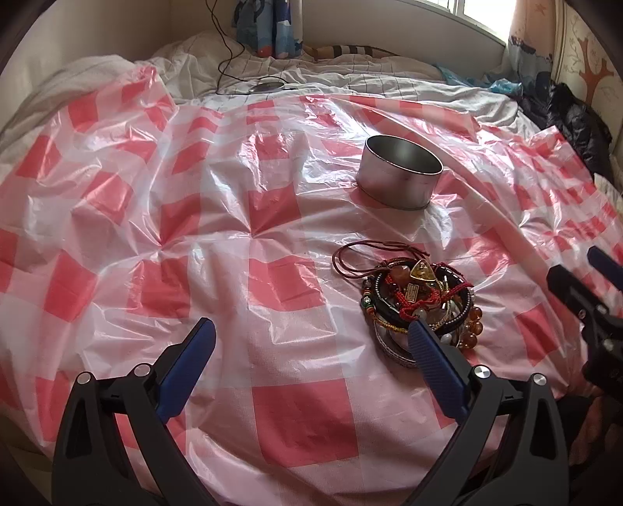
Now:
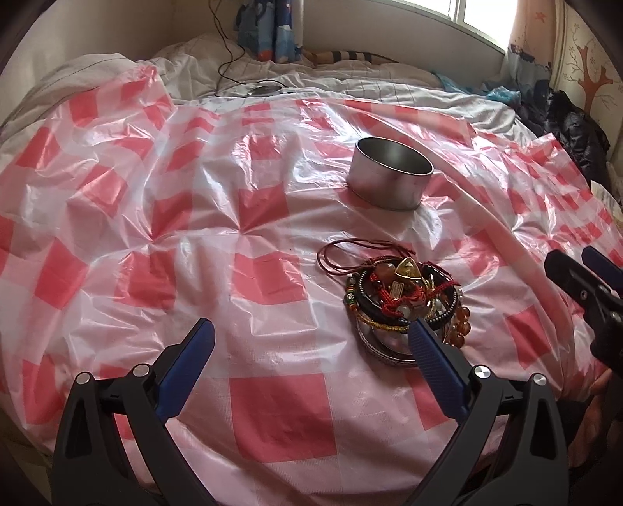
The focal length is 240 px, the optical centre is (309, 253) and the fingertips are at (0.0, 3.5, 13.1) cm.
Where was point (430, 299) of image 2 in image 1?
[444, 301]
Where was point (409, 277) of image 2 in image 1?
[424, 279]
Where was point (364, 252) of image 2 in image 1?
[378, 254]
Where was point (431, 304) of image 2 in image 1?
[446, 306]
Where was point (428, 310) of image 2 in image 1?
[443, 312]
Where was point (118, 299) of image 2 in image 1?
[131, 310]
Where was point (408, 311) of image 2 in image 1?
[425, 314]
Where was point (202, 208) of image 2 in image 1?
[211, 212]
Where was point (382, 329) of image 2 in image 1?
[399, 332]
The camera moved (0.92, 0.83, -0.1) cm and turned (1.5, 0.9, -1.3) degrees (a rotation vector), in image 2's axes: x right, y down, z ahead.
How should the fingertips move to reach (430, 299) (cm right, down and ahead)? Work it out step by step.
Match in image 1: (444, 301)
Lens distortion: too large to triangulate
Depth ~ 15.3 cm
Right of the camera ~ 8.6 cm
Down from the camera ~ 3.3 cm
Offset = (right, down, depth) - fingertips = (8.6, 3.3, 15.3) - (0.0, 3.5, 13.1) = (8.6, -0.2, 2.2) cm
If I closed now, would that point be between the fingertips? no
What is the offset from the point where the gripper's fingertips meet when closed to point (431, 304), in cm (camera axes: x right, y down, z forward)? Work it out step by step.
Match in image 1: (446, 306)
Lens distortion: too large to triangulate
Depth ~ 15.0 cm
Right of the camera ~ 8.6 cm
Down from the camera ~ 3.6 cm
Offset = (right, down, depth) - fingertips = (8.6, 3.6, 15.0) - (0.0, 3.5, 13.1) = (8.6, 0.1, 1.9) cm
If I closed now, would that point be between the fingertips? no
